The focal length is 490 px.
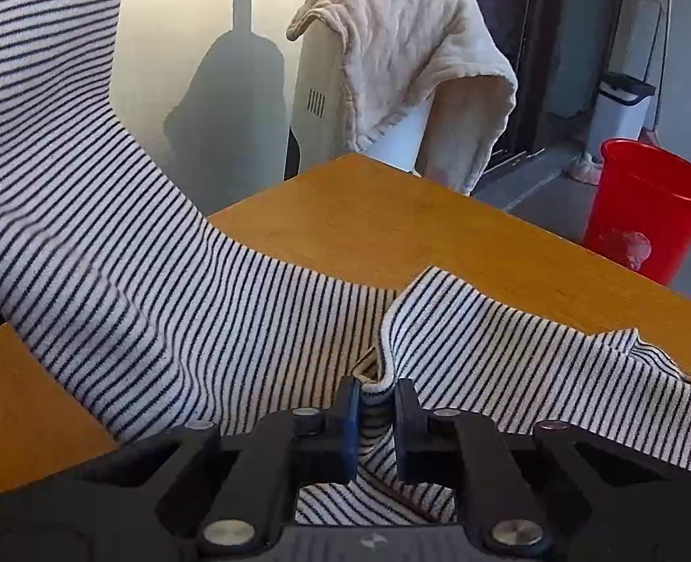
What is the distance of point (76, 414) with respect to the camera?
17.4 centimetres

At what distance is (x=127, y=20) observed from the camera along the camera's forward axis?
1.349ft

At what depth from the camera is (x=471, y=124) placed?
0.454m

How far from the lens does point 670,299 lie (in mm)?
250

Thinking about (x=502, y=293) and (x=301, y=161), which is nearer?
(x=502, y=293)

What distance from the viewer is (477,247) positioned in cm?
28.3

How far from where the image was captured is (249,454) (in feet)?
0.255

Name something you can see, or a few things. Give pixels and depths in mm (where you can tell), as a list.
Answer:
- sleeve (8,92)
- striped shirt (251,328)
- red bucket (650,210): 925 mm
- beige towel (408,46): 358 mm
- wooden table (382,217): 304 mm

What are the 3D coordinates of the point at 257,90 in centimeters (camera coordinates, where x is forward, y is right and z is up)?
(58.6, -11.4, 24.2)

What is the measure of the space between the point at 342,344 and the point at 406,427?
0.087m

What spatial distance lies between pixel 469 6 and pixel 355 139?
0.488ft

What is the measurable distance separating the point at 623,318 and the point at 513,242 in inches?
3.34

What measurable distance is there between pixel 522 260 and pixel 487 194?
1194 mm

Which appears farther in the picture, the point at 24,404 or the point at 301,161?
the point at 301,161

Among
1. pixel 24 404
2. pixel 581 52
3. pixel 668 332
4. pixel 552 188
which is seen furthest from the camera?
pixel 581 52

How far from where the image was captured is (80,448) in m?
0.161

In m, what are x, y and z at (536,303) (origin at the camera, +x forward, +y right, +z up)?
(0.244, 0.100, -0.012)

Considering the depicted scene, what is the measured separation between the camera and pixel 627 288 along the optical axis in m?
0.257
